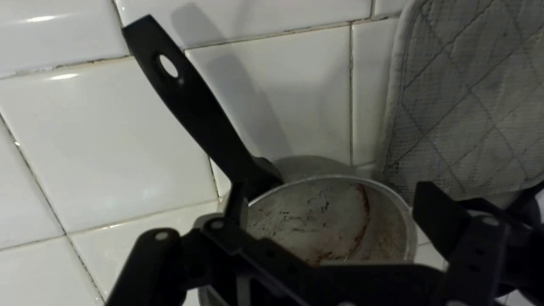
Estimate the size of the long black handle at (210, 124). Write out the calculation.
Real size ≈ 11.1 cm
Edge pixels: (130, 24), (265, 191)
Size in pixels = √((265 − 130)² + (191 − 24)²) = 215 px
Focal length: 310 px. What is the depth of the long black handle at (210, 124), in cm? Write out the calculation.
Depth = focal length × real size / size in pixels = 310 × 11.1 / 215 = 16.0 cm
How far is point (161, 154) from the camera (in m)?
0.217
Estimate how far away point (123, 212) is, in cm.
23.0
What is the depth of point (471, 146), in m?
0.266
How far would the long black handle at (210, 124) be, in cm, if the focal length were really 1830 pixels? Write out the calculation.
Depth = focal length × real size / size in pixels = 1830 × 11.1 / 215 = 94.5 cm
